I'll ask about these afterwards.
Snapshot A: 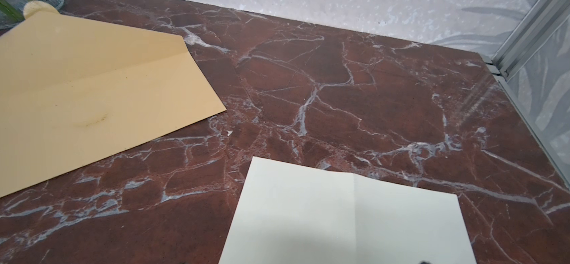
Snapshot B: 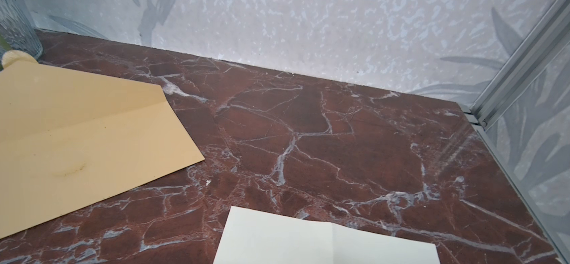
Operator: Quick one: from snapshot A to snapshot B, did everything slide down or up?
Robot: Down.
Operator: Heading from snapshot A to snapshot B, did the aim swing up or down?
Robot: Up.
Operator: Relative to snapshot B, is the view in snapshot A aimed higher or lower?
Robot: Lower.
